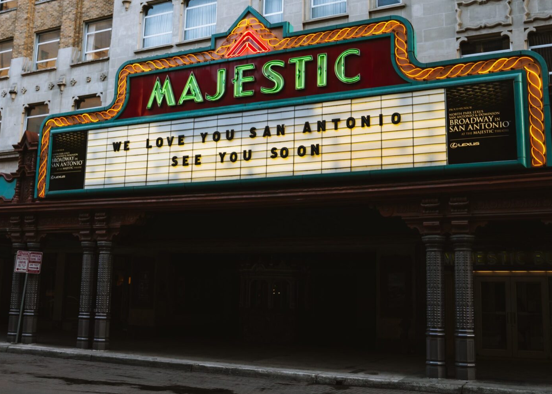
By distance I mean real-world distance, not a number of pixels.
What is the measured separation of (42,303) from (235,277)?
8.41 m

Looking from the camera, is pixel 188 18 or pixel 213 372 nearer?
pixel 213 372

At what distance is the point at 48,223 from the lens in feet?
60.0

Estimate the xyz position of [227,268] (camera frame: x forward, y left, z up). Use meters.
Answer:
(24.12, 1.91, -2.83)

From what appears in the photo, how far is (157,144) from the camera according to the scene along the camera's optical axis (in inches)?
637

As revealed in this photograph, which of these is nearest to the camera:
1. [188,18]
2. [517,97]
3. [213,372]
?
[517,97]

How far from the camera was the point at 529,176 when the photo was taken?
38.7 feet

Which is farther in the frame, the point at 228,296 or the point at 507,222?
the point at 228,296

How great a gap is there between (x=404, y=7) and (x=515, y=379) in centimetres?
1090

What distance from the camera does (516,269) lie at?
16.9 m

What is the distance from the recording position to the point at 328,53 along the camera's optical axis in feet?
47.9

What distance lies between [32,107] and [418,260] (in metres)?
16.6

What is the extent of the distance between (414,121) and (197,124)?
5638mm

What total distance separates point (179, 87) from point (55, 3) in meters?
12.2

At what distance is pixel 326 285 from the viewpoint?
74.4 feet

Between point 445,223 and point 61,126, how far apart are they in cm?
1157

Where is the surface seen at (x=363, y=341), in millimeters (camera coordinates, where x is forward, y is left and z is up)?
(21037, -3022, -4984)

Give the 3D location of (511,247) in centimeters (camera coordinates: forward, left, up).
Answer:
(1681, -649, -138)

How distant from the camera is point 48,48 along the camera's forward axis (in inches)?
994

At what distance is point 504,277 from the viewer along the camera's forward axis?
56.1ft

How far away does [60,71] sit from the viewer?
949 inches

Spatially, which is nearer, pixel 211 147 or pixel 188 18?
pixel 211 147

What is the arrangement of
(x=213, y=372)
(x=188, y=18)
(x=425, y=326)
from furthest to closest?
(x=188, y=18), (x=425, y=326), (x=213, y=372)
